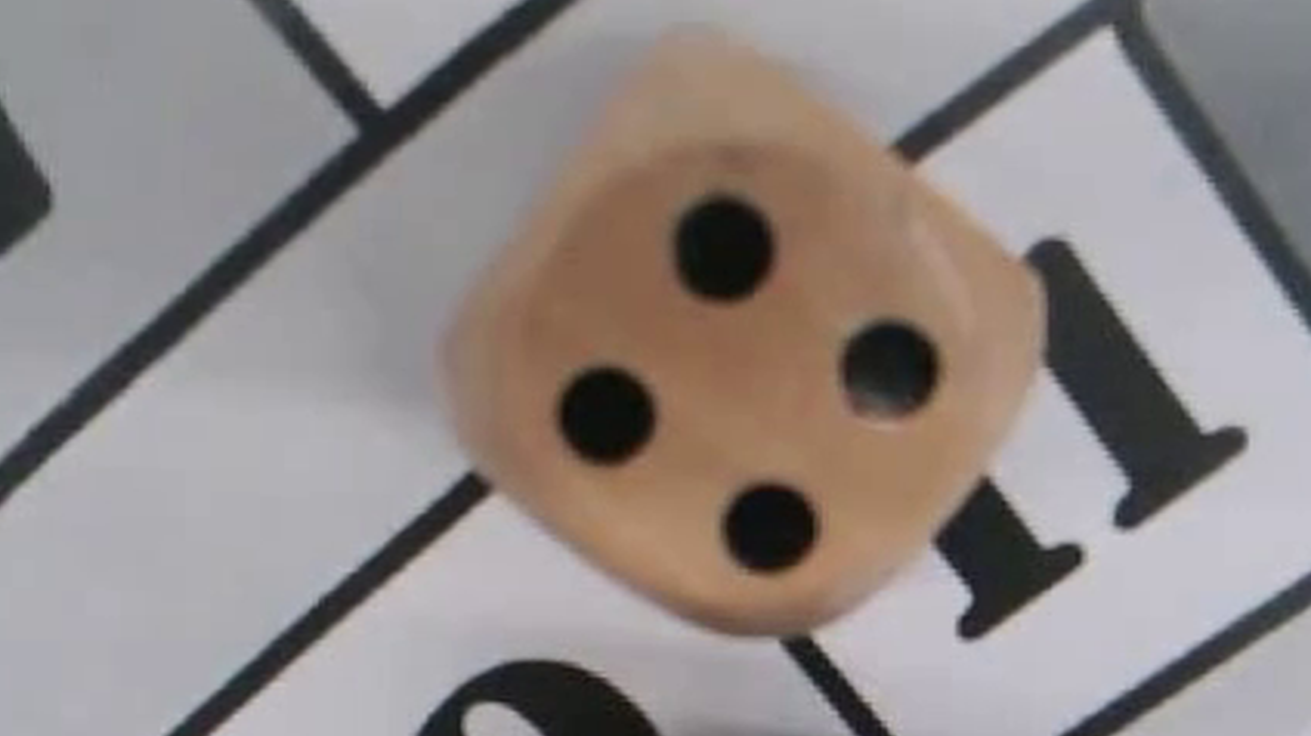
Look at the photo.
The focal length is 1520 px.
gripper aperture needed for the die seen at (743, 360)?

1 inch

